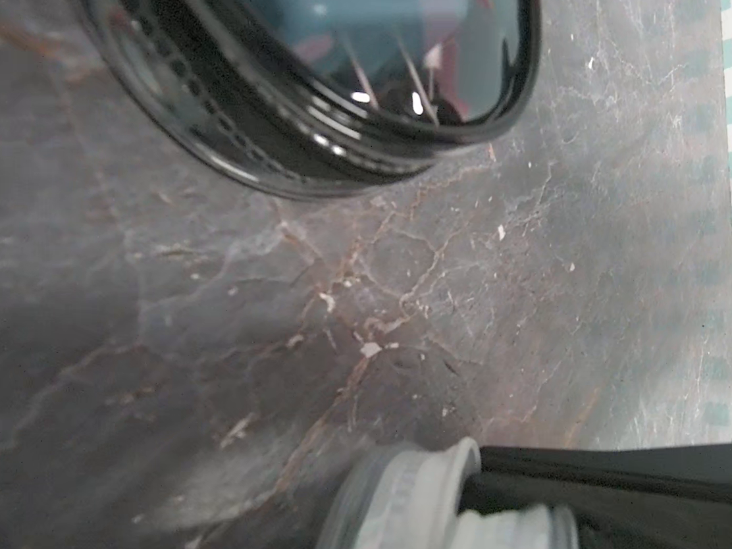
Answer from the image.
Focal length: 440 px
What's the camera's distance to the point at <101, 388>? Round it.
8 centimetres.
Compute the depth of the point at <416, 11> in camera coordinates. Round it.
It's about 8 centimetres away.
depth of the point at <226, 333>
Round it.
I'd say 9 centimetres.
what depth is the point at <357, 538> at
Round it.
About 8 centimetres.
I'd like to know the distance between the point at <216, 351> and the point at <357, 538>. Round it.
Approximately 4 centimetres.
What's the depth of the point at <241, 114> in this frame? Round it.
The point at <241, 114> sits about 7 centimetres away.
